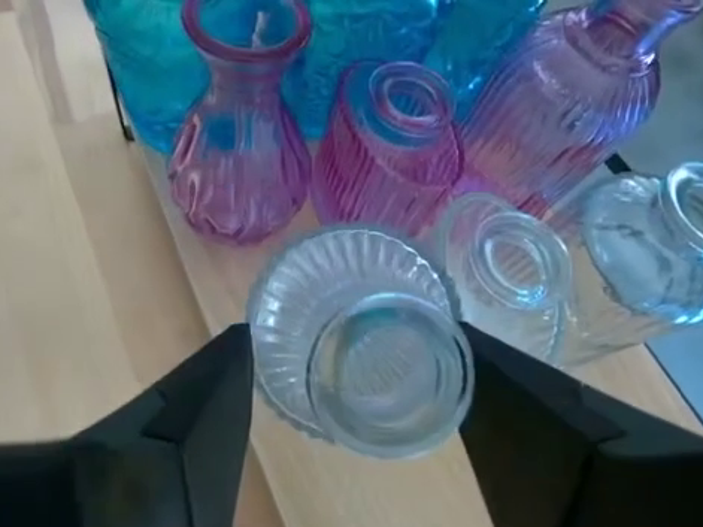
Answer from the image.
Operator question: is the pink vase seen at (569,97) to the gripper's left in this view?
Options: Yes | No
No
vertical distance from gripper axis to the pink vase seen at (569,97) (end-effector frame)?
Options: 53mm up | 53mm down
53mm up
How far ahead, along the approach direction, is the pink vase seen at (569,97) from the gripper fingers?
Options: 119mm | 81mm
81mm
